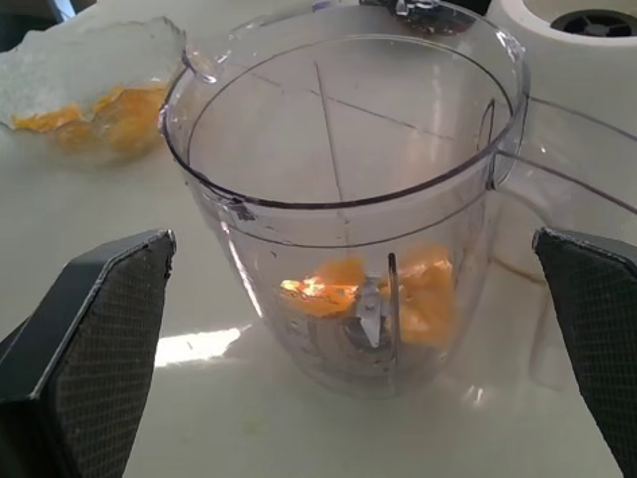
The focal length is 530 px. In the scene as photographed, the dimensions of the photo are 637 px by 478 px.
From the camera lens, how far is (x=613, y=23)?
0.883 feet

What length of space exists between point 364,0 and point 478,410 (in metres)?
0.209

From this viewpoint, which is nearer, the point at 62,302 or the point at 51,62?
the point at 62,302

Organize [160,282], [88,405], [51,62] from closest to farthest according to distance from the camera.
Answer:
[88,405] < [160,282] < [51,62]

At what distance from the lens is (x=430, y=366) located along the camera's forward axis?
302mm

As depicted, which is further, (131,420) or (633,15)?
(633,15)

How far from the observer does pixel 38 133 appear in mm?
419

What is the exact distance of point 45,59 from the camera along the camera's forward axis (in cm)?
48.4

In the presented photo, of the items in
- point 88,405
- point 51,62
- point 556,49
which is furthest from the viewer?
point 51,62

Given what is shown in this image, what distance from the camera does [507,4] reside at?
0.260 m

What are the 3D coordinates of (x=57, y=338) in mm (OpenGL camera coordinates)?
(-30, -11, -62)

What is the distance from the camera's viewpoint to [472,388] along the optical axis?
29.1 centimetres

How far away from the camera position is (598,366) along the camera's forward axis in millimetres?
83

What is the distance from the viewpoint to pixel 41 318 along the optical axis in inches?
2.57

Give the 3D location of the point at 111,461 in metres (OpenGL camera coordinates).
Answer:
(-0.027, -0.029, -0.071)

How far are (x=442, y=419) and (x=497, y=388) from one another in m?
0.035

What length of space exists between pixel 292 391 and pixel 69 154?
29.7cm

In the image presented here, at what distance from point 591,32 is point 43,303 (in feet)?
0.933

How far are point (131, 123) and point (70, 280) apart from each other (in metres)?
0.385

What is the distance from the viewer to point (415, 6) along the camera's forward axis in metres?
0.207

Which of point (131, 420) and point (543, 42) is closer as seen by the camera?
point (131, 420)

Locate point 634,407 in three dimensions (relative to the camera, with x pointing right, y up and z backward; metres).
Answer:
(0.043, -0.023, -0.074)

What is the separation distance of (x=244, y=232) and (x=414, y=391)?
0.174 metres
